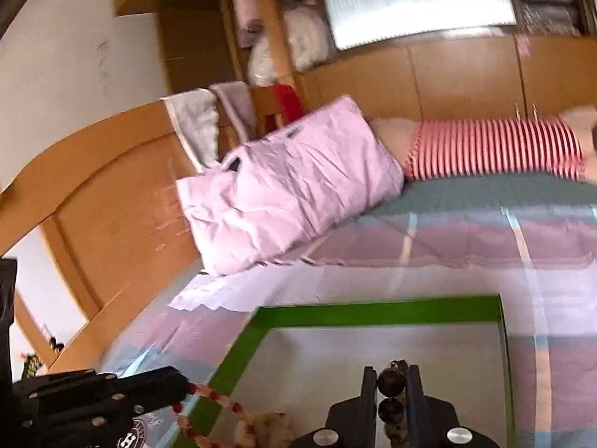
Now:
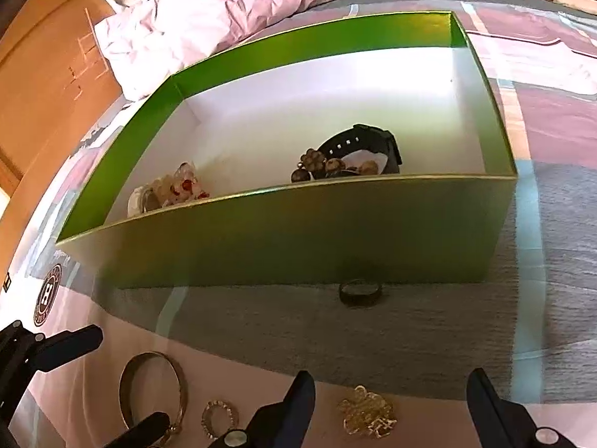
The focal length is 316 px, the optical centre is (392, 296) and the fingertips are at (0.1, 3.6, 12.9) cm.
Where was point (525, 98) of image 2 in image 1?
[556, 357]
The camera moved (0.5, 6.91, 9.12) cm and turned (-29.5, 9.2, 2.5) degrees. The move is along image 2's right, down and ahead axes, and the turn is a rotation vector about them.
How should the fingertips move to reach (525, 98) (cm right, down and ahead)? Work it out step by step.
In image 1: (556, 357)
Lens distortion: too large to triangulate
Depth by eye ≈ 21.3 cm
Right of the camera ≈ 11.3 cm
Down from the camera ≈ -16.9 cm
Offset = (right, down, depth) − fingertips = (11.3, -16.9, 21.3) − (0.1, 3.6, 12.9) = (11.2, -20.5, 8.4) cm
Between the fingers? no
